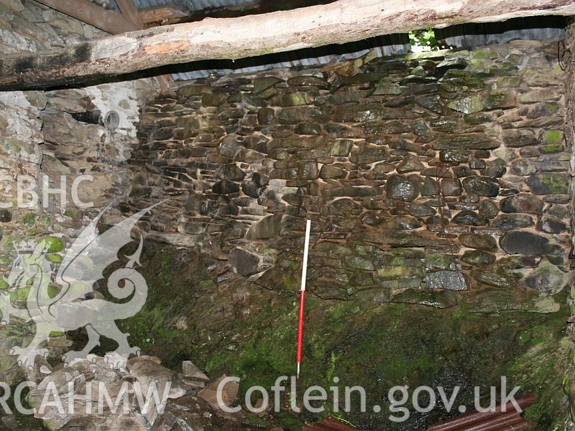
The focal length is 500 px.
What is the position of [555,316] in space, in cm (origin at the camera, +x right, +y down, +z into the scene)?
(198, 75, 366)

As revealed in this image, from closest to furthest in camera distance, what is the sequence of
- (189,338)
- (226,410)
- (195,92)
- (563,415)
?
1. (563,415)
2. (226,410)
3. (189,338)
4. (195,92)

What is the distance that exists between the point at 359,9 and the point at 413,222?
1.93 m

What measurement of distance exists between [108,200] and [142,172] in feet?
1.60

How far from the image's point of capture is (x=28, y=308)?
14.9 feet

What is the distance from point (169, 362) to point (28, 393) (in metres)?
1.11

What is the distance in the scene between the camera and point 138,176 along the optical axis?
5.72m

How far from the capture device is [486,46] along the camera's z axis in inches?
167

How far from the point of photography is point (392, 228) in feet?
14.3

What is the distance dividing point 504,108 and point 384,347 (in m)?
2.19

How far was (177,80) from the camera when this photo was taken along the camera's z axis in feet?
18.7

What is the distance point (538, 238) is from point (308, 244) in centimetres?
189

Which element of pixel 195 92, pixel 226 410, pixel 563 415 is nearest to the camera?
pixel 563 415

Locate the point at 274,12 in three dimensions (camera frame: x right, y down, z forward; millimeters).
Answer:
(-86, -1316, 3260)

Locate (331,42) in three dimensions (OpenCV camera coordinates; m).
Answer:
(0.28, -1.10, 3.20)

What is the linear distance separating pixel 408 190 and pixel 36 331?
3543 millimetres

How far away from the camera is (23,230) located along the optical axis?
179 inches

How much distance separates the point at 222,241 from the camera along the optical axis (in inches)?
203

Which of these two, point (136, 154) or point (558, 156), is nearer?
point (558, 156)

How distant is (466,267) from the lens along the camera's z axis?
4.11 meters

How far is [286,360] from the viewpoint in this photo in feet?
13.5

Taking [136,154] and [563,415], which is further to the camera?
[136,154]
